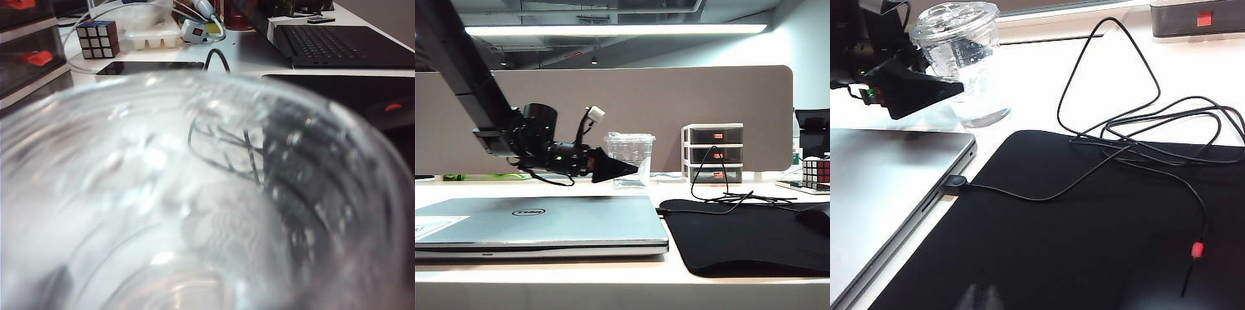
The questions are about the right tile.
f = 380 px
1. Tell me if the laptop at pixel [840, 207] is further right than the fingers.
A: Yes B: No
B
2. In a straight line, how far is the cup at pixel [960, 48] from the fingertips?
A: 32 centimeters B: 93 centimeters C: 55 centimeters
A
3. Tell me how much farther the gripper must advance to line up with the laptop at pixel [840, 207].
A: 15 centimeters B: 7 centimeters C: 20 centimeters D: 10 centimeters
C
